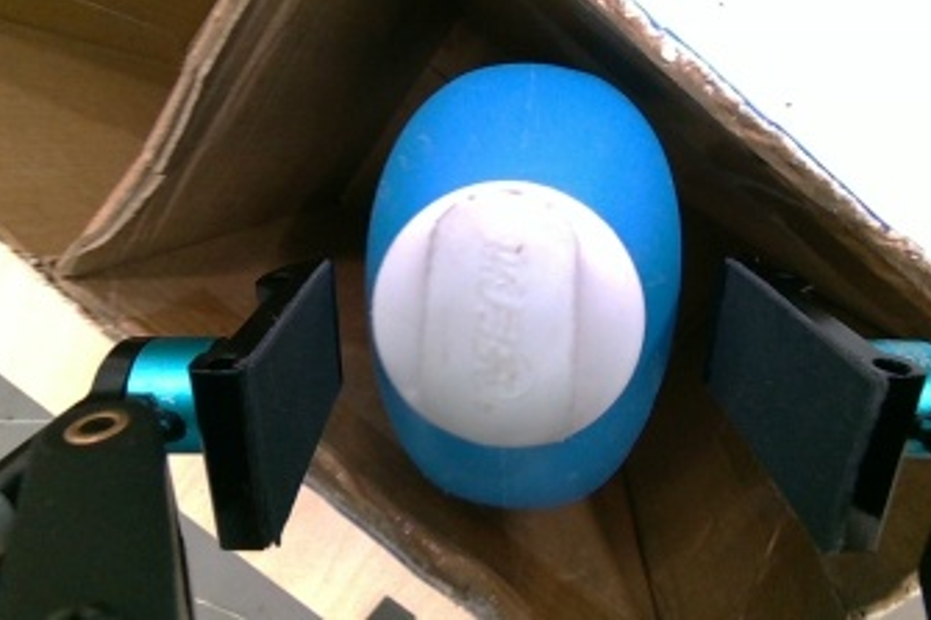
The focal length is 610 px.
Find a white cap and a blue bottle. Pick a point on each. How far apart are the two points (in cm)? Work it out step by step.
White cap: pixel (490, 254), depth: about 7.4 cm
Blue bottle: pixel (582, 240), depth: about 8.1 cm
Difference across the image: about 1.3 cm
Depth difference = 8.1 - 7.4 = 0.7 cm
Total distance = sqrt(difference across the image^2 + depth difference^2) = sqrt(1.3^2 + 0.7^2) = 1.5 cm
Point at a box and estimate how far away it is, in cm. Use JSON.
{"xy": [48, 62], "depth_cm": 18.0}
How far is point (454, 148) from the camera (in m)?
0.10
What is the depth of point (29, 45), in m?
0.18
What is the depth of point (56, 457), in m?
0.06
